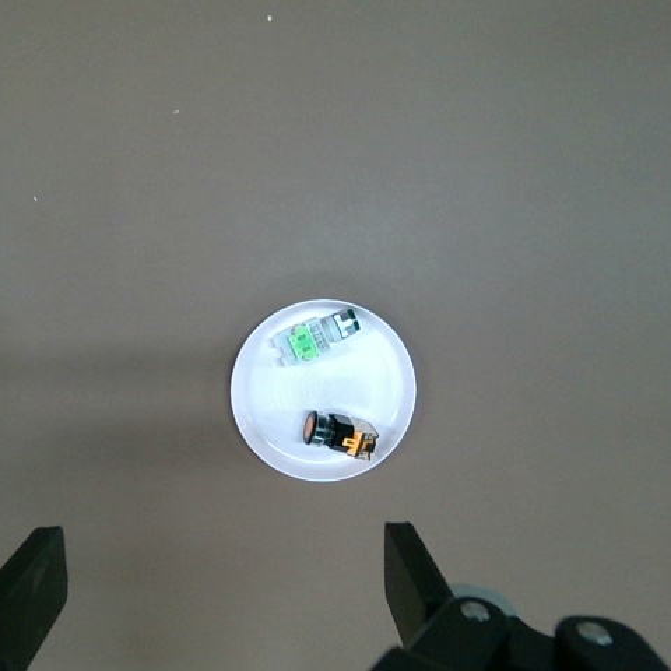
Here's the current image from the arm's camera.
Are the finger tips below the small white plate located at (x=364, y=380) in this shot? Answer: Yes.
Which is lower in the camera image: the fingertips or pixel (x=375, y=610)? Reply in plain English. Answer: Pixel (x=375, y=610) is lower in the camera image.
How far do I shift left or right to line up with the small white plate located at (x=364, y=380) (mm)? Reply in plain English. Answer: The lateral shift required before the jaws line up with the small white plate located at (x=364, y=380) is 120 millimetres to the right.
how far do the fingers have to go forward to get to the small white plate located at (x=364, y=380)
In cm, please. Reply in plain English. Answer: Moving straight along its axis, the tool tip reaches the level of the small white plate located at (x=364, y=380) after 38.7 centimetres.
